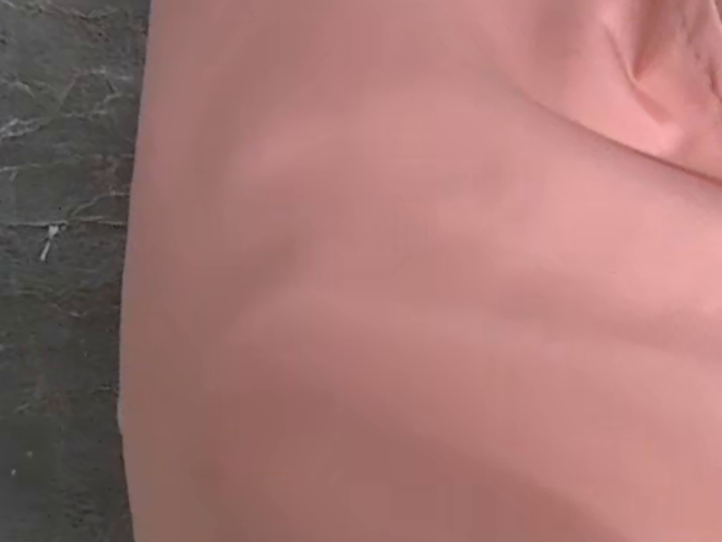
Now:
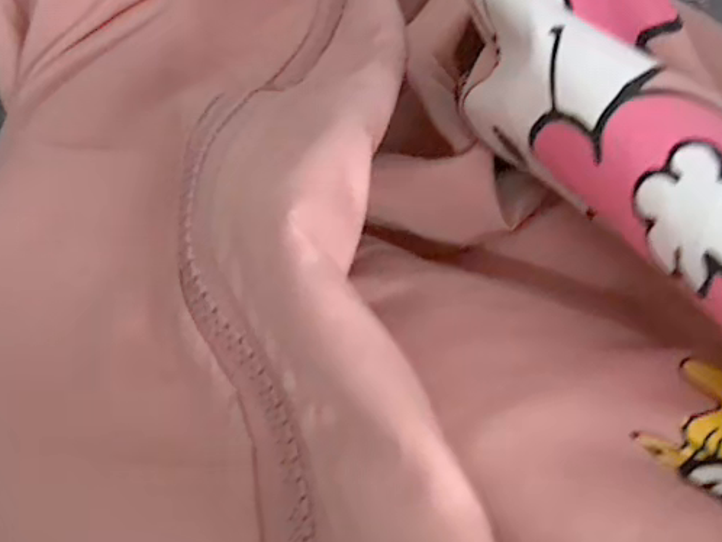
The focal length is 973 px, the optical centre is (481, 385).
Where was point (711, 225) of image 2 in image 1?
moved
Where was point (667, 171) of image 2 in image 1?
moved
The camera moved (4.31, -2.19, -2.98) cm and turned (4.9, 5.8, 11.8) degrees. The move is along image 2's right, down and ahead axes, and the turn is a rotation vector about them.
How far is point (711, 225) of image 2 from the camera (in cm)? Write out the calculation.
Match in image 1: it moved, so can't triangulate
Depth ≈ 15.0 cm
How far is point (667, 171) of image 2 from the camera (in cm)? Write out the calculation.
Match in image 1: it moved, so can't triangulate
Depth ≈ 15.7 cm
